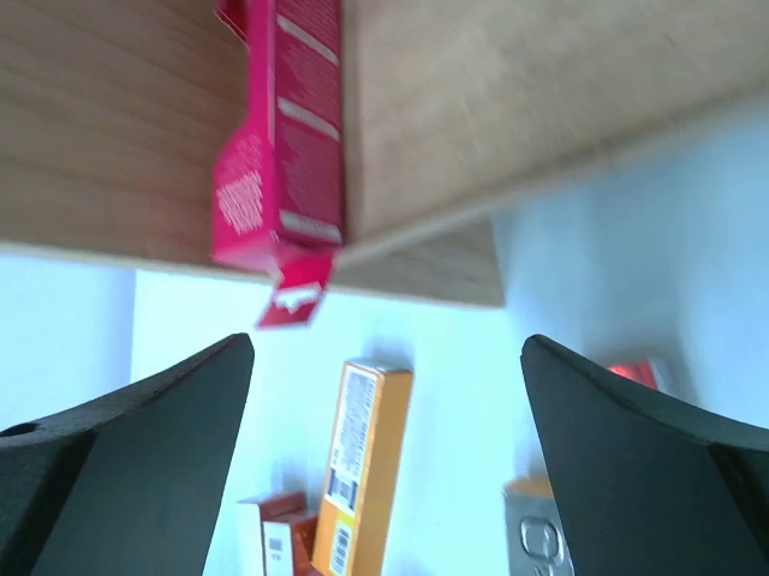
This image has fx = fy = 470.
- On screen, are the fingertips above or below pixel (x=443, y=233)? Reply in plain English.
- In the photo, the fingertips are below pixel (x=443, y=233).
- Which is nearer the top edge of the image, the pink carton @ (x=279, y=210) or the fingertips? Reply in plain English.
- The pink carton @ (x=279, y=210) is closer to the top edge than the fingertips.
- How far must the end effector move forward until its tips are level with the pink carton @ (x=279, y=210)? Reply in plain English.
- 0.030 meters forward.
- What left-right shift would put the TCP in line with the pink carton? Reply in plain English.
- It's 0.033 meters to the left.
